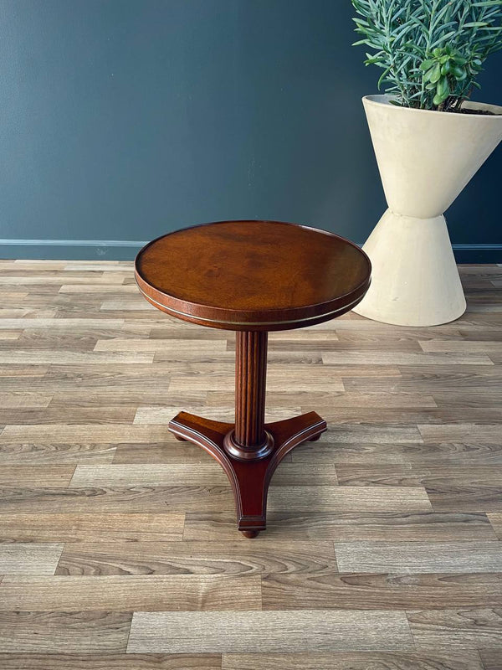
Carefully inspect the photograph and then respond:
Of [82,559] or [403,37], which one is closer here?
[82,559]

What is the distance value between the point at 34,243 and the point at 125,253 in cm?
43

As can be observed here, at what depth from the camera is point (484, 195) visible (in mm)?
2689

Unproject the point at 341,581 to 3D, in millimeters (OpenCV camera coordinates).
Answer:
(189, 513, 1219)

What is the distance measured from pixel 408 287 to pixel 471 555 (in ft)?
3.81

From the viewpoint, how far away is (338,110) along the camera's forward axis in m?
2.52

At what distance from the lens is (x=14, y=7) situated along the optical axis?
7.75 feet

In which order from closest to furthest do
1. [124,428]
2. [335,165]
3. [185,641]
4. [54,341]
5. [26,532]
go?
[185,641], [26,532], [124,428], [54,341], [335,165]

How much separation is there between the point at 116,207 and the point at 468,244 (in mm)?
1664

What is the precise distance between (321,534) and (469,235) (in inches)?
75.6

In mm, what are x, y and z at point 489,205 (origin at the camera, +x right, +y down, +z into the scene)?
(1108, -599, 2713)

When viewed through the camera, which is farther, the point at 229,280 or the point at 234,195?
the point at 234,195

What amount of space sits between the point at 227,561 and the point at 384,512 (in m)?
0.40

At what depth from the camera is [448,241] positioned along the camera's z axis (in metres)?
2.27

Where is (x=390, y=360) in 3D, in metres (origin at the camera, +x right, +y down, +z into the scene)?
(0.49, 0.09, 2.04)

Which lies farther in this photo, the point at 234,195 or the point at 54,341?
the point at 234,195

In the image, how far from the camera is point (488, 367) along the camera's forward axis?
2012mm

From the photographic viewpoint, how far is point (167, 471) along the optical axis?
151 centimetres

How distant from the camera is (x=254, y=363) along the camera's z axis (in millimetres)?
1365

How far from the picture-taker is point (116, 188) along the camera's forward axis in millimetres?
2656

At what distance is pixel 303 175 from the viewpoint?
263 centimetres

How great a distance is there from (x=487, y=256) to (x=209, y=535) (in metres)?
2.10

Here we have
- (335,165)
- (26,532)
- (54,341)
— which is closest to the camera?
(26,532)
